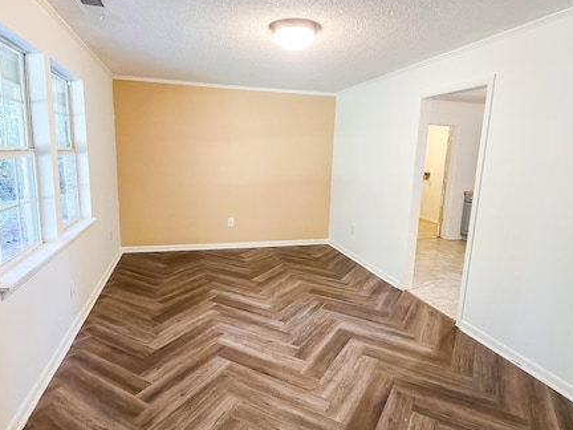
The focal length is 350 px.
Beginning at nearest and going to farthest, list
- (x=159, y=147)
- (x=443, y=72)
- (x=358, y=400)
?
(x=358, y=400) < (x=443, y=72) < (x=159, y=147)

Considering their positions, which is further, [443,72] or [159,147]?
[159,147]

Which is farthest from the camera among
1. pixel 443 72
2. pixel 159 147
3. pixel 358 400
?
pixel 159 147

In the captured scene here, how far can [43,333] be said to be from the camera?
2081mm

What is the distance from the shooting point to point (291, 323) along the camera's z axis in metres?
2.96

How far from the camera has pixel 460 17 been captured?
7.52 feet

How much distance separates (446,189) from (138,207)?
5194 mm

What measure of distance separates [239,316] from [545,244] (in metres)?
2.35

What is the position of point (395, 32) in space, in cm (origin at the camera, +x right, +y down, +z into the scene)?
(81, -134, 258)

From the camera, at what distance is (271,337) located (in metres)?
2.72

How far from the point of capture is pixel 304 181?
5.36m

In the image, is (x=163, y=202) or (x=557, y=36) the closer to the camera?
(x=557, y=36)

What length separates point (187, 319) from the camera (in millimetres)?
2943

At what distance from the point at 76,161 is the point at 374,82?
3379 mm

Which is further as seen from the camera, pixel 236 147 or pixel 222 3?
pixel 236 147

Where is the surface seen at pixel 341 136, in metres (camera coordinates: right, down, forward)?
(0.81, -1.16, 5.13)

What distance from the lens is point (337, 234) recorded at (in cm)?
535

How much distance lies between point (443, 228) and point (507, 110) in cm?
412

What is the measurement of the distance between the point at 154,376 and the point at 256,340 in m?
0.78

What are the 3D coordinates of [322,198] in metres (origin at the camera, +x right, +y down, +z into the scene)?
(0.58, -0.26, 5.50)

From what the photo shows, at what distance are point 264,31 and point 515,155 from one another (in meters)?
2.03

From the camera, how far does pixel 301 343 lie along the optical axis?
2.66m

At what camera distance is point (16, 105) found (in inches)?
81.1
